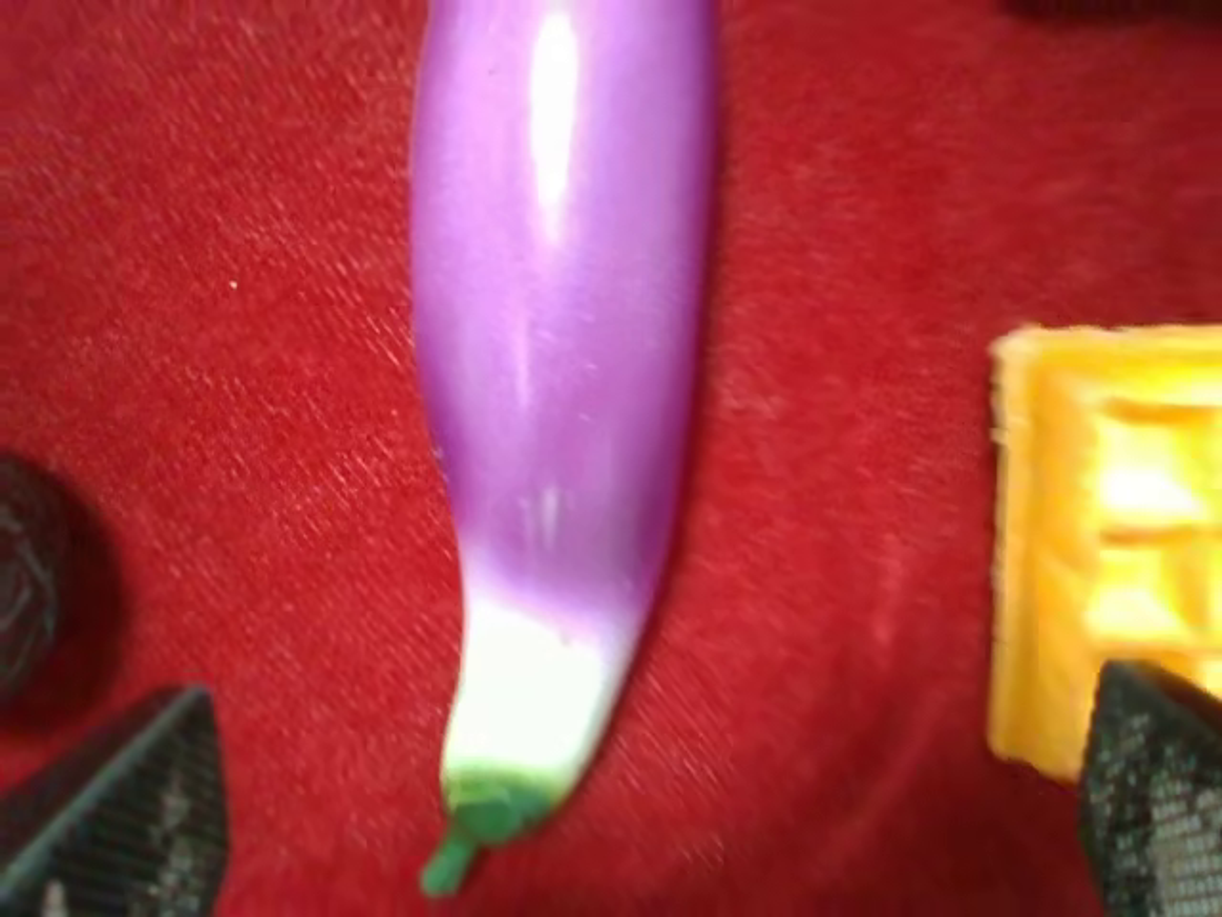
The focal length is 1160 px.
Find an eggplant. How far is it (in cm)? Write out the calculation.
Pixel: (552, 344)
Opposite edges: (436, 447), (686, 447)
Apparent size = 686 − 436 = 250 px
Actual size ≈ 4.4 cm
Depth = focal length × actual size ÷ apparent size = 1160 × 4.4 ÷ 250 = 20.4 cm
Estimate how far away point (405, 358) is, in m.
0.232
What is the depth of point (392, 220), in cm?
22.5
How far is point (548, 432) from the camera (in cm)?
19.0
